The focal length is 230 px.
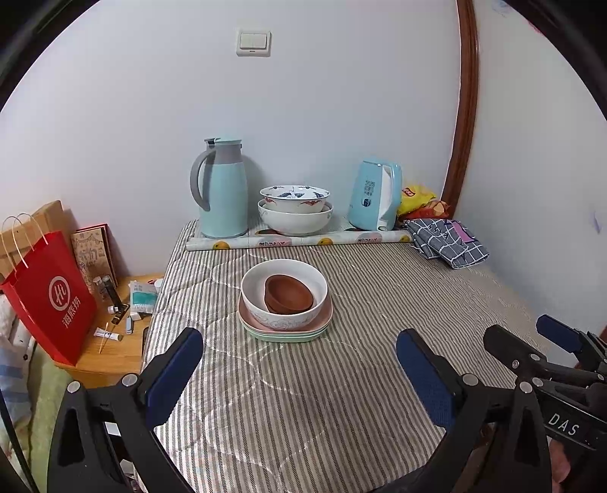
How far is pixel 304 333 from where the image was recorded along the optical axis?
0.309 metres

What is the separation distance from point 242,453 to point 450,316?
1.430 feet

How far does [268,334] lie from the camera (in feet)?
1.001

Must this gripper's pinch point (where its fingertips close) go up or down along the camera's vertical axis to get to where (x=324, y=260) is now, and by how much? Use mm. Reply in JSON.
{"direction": "up", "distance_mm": 42}

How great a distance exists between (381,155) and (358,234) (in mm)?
321

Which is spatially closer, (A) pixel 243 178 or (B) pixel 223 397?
(B) pixel 223 397

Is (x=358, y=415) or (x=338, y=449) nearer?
(x=338, y=449)

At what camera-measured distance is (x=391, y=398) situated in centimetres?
26.2

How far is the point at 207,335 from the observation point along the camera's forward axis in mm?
326

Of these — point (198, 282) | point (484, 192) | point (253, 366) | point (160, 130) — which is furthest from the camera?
point (484, 192)

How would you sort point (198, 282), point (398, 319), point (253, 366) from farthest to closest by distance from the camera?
point (198, 282) > point (398, 319) > point (253, 366)

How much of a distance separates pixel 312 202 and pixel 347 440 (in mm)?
470

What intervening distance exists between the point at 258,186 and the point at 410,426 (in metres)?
0.659

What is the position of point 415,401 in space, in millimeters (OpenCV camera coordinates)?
(161, 192, 254)

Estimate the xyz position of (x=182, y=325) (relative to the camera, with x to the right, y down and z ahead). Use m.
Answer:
(-0.190, 0.099, 0.334)

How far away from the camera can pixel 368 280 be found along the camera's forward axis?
474mm

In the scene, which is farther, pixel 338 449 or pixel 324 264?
pixel 324 264

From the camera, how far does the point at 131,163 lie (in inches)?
19.20

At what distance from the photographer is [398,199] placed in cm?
54.0

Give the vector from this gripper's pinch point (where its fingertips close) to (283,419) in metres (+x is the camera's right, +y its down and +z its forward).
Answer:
(-0.020, 0.152, 0.102)

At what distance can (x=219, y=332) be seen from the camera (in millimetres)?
335

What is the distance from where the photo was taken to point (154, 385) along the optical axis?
0.063 m

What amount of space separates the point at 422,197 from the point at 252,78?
638 millimetres

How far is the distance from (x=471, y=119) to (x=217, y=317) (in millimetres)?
1069

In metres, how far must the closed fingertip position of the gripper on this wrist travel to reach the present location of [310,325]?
0.188

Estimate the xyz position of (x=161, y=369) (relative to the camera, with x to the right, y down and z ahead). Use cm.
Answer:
(-5.3, 4.0, 7.1)

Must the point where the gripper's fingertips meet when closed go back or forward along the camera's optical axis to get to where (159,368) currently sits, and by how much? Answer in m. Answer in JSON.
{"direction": "back", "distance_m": 0.059}
